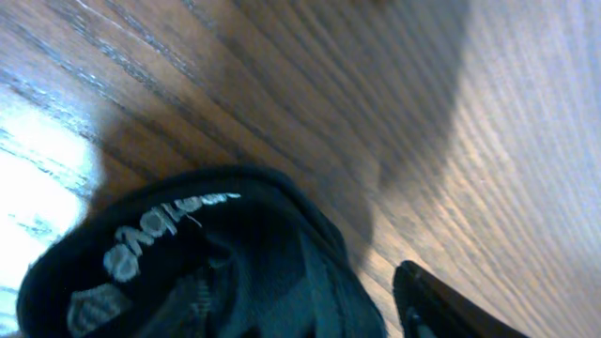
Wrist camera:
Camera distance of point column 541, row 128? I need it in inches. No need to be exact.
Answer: Estimated at 6 inches.
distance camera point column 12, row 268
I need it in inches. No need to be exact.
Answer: Maybe 3 inches.
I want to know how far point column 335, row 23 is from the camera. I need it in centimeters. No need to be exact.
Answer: Estimated at 9 centimeters.
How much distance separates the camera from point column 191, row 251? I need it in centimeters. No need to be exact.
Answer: I'd estimate 9 centimeters.
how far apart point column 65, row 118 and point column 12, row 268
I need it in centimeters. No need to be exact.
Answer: That's roughly 4 centimeters.
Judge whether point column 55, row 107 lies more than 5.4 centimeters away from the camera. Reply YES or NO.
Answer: YES
